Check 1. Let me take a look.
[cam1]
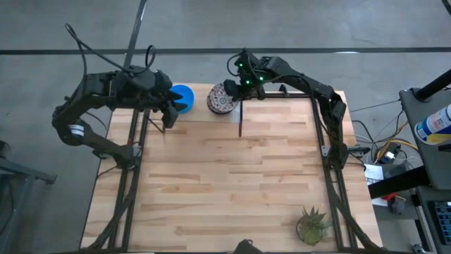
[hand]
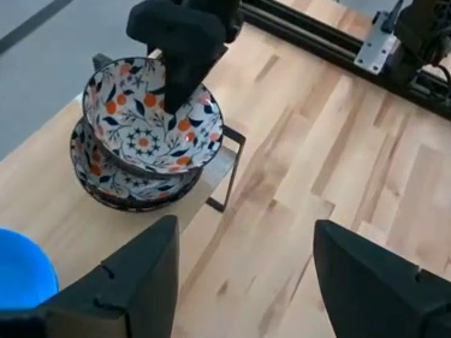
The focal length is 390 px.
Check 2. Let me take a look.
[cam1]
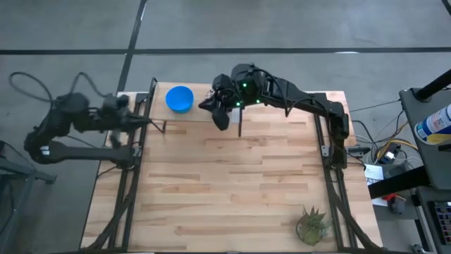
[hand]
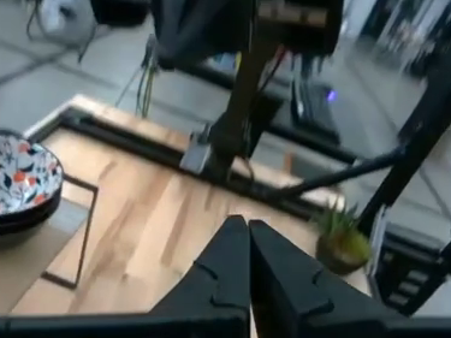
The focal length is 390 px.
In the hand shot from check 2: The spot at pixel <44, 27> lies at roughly 3925 millimeters from the camera.
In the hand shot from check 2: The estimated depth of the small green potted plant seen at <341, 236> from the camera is 954 millimeters.
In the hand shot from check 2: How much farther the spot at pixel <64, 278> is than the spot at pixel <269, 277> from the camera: 577 millimeters.
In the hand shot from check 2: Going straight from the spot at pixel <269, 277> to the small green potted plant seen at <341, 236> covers 928 millimeters.
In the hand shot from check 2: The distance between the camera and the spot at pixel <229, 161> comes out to 1247 millimeters.
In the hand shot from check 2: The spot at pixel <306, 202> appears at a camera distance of 1226 millimeters.
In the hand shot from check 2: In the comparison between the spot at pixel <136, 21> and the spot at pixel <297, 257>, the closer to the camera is the spot at pixel <297, 257>.
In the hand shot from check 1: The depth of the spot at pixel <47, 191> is 415 millimeters.
